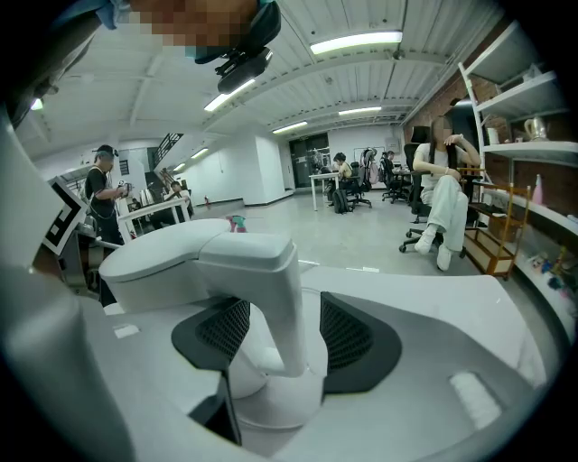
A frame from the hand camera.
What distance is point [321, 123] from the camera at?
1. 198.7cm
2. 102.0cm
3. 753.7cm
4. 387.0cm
4.
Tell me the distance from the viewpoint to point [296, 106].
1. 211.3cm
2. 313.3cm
2.
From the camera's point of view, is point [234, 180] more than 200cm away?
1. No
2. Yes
2.
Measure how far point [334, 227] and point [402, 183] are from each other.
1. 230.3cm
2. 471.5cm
1.
